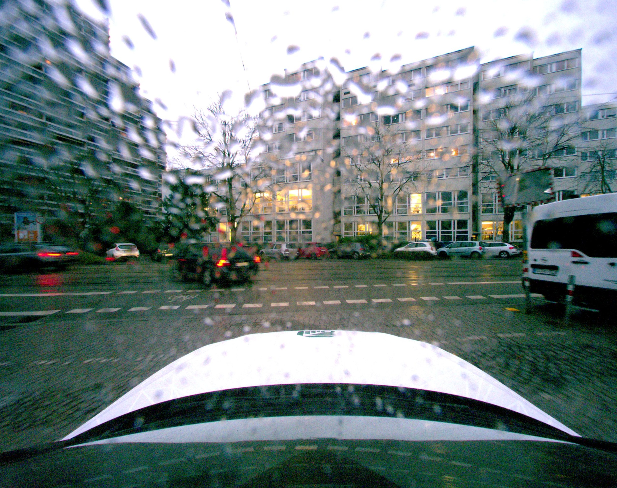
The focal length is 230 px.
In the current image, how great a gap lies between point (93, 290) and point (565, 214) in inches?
527

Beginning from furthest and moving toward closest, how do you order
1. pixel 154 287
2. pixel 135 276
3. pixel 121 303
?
pixel 135 276 → pixel 154 287 → pixel 121 303

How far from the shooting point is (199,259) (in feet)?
27.8

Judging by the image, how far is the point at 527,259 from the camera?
5177 mm

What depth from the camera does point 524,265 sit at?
228 inches

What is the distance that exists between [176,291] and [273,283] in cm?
322

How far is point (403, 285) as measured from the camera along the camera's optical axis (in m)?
8.17

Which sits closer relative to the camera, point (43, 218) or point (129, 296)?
point (129, 296)

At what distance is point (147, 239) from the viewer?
24.2 m

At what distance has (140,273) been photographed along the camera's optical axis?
37.5 feet

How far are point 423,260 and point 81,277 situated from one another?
21.3 m

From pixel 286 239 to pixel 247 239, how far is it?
191 inches

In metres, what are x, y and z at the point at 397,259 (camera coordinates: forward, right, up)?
(18.82, 6.94, -1.38)

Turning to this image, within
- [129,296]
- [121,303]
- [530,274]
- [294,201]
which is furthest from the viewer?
[294,201]

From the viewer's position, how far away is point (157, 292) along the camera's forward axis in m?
7.57

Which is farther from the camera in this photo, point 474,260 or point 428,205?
point 428,205

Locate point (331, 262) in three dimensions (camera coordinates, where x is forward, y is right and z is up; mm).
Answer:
(17238, 1393, -1458)

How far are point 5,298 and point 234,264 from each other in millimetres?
6676

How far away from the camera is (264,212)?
3054cm

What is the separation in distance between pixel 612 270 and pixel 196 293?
9.77m

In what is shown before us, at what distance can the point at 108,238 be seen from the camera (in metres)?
23.8

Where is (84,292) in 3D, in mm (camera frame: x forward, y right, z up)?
(7580, -7503, -1632)

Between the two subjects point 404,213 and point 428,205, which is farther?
point 428,205
